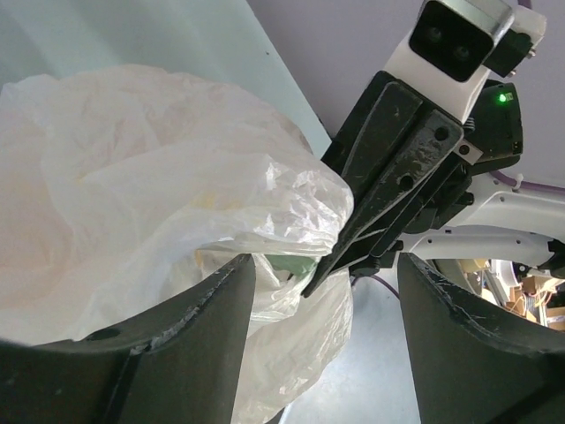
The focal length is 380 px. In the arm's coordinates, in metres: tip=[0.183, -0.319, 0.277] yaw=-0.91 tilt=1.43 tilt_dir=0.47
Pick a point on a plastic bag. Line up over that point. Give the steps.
Plastic bag: pixel (151, 176)
Spot straight below the gripper: (56, 332)
Offset right in the picture ≈ -0.042 m (measured in the arm's xy plane; from this camera angle, the point appears right of the landing spot)
Offset up in the picture ≈ 0.047 m
Picture right, in the arm's axes = (cos(yaw), sin(yaw)) = (cos(-0.91), sin(-0.91)) = (0.614, -0.790)
Picture up, in the arm's axes = (-sin(yaw), cos(yaw)) = (0.790, 0.614)
Move = offset right × picture right + offset up × picture up = -0.042 × (0.614, -0.790) + 0.047 × (0.790, 0.614) = (0.011, 0.062) m
Goal = tip + move = (0.183, -0.319) + (0.011, 0.062) = (0.194, -0.257) m
Distance to move = √(0.011² + 0.062²) = 0.063 m
Already lined up (within 0.02 m)? 0.063 ≥ 0.02, so no
